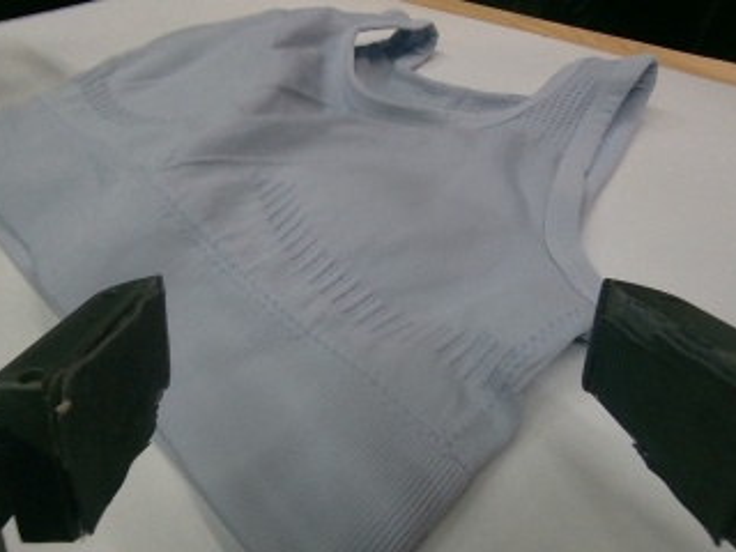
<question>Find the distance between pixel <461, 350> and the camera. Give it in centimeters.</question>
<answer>16.7</answer>
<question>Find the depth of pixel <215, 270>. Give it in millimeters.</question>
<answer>187</answer>
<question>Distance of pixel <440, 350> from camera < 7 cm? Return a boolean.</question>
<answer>False</answer>
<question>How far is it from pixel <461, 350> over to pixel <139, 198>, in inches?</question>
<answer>5.8</answer>
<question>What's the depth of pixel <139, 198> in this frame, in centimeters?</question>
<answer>20.8</answer>
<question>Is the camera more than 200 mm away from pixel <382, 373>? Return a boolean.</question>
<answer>False</answer>
